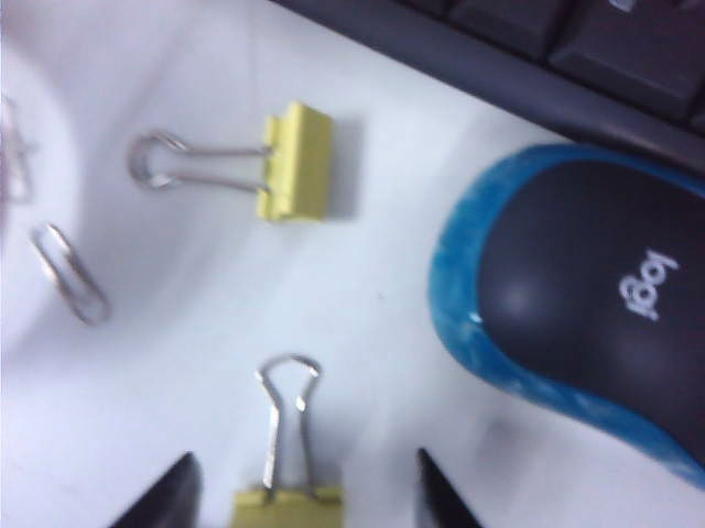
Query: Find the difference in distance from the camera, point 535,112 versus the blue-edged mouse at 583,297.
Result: 2.6 centimetres.
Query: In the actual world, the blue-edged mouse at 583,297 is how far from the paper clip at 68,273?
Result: 11.6 centimetres.
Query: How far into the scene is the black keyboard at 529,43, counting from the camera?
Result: 10.8 centimetres.
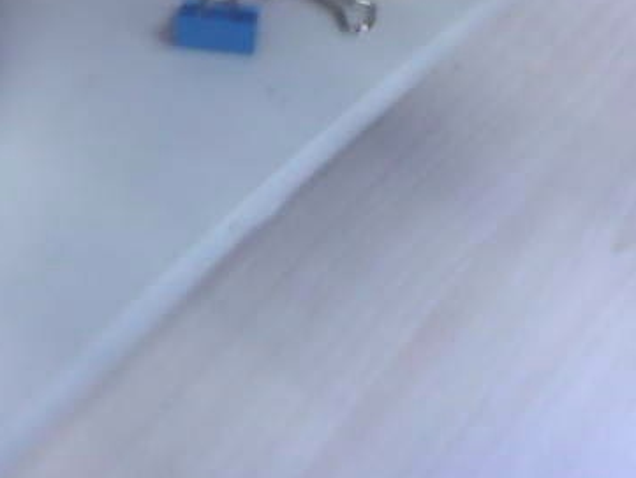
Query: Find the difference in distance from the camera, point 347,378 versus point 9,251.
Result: 5.1 centimetres.
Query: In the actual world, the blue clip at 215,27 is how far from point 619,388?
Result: 18.6 centimetres.
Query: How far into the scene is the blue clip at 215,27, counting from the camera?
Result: 25.5 centimetres.
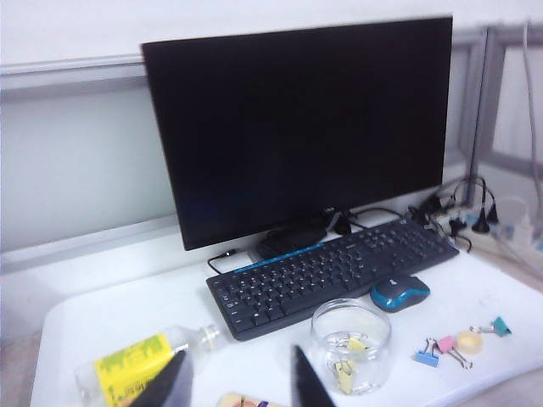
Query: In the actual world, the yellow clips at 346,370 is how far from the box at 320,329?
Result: 6.3 centimetres.
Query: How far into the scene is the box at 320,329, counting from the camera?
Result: 52.4 centimetres.
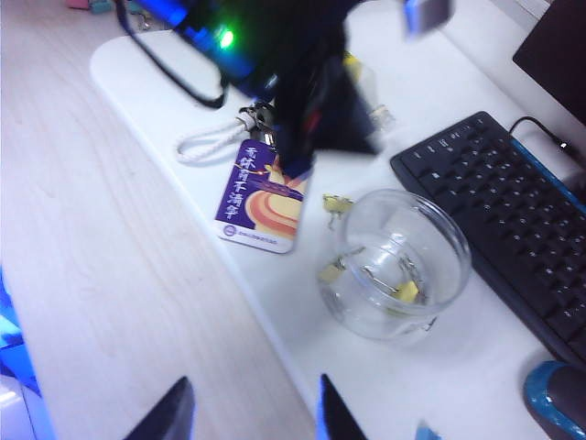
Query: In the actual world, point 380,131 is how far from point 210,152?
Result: 17.1 centimetres.
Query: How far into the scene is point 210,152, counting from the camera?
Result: 38.1 centimetres.
